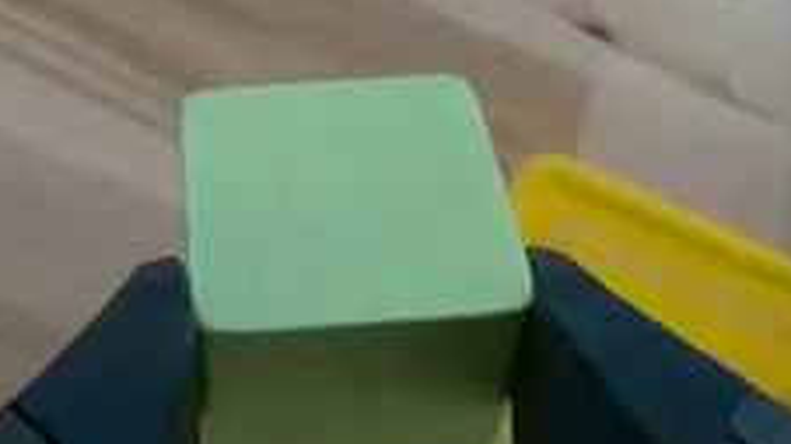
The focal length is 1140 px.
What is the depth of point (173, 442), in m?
0.077
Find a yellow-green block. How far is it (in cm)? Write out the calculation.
Position in the image: (351, 253)
Endpoints: (191, 294), (530, 272)
Apparent span = √((530 - 191)² + (294 - 272)²) = 340 px
Real span ≈ 2.9 cm
Distance from the camera = focal length · real span / apparent span = 1140 · 2.9 / 340 = 9.7 cm
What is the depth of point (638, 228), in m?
0.236
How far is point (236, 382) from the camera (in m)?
0.098
